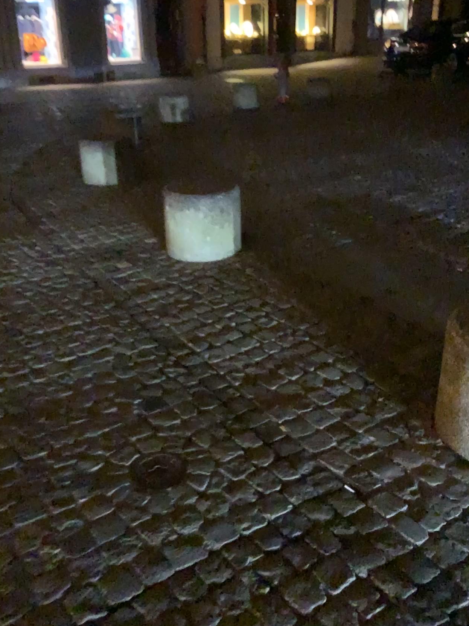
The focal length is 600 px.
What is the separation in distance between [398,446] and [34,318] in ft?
6.11

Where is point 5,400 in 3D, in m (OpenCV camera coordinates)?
(-0.89, 0.34, 2.33)

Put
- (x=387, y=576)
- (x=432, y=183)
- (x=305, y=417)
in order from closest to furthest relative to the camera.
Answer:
(x=387, y=576)
(x=305, y=417)
(x=432, y=183)

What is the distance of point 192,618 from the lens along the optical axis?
1486 mm

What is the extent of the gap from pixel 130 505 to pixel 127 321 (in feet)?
4.20

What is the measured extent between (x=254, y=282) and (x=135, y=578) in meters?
2.02

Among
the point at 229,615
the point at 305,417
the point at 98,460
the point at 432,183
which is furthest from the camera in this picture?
the point at 432,183

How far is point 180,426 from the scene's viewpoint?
7.20 ft

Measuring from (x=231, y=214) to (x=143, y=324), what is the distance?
1121mm

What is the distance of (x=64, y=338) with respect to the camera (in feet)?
9.21

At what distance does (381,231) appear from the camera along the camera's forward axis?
4054mm

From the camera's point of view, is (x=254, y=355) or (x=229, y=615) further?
(x=254, y=355)

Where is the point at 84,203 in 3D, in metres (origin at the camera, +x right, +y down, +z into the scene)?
(-1.23, -0.90, 4.87)

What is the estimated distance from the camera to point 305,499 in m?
1.87

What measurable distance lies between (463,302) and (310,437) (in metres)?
0.78

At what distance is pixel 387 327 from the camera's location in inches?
112

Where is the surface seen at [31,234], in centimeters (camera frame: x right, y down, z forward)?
(-143, -55, 419)

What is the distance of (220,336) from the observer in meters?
2.83

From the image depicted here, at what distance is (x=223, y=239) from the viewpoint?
146 inches

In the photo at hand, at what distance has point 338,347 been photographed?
2706 millimetres

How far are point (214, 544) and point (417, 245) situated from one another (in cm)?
265

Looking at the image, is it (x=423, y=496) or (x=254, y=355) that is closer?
(x=423, y=496)

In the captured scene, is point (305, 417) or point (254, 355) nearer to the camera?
point (305, 417)
